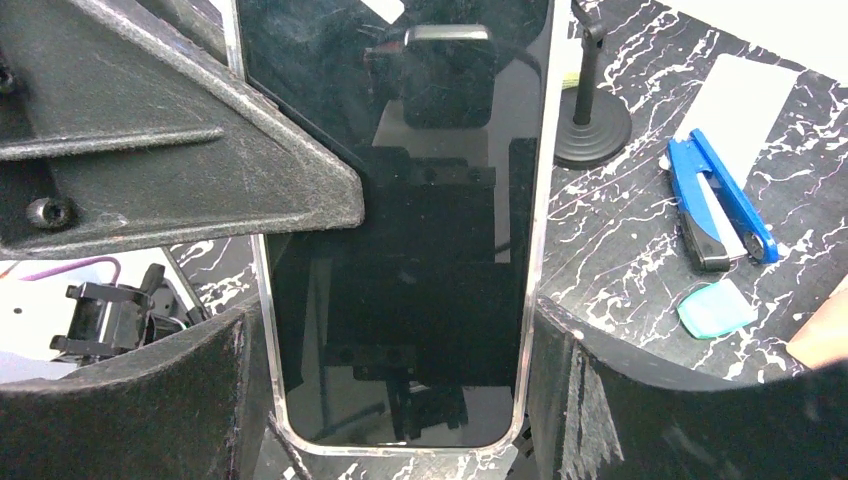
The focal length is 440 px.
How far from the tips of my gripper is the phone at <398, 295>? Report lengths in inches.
From the end effector fingertips to the phone at <398, 295> it is 1.4 in.
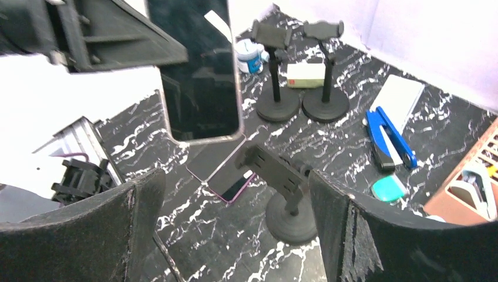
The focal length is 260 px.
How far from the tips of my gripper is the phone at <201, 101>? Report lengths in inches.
From the end effector fingertips to the phone at <201, 101> it is 4.6 in.
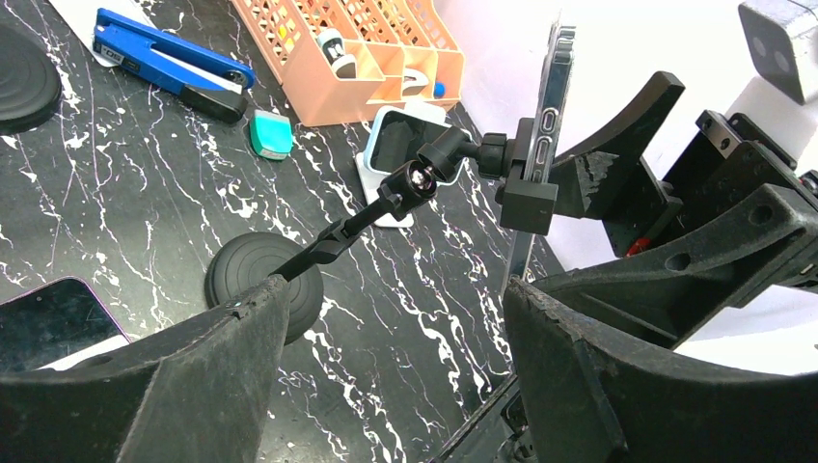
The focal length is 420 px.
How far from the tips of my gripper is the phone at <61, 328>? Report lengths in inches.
From the end effector fingertips to the phone at <61, 328> it is 11.0 in.
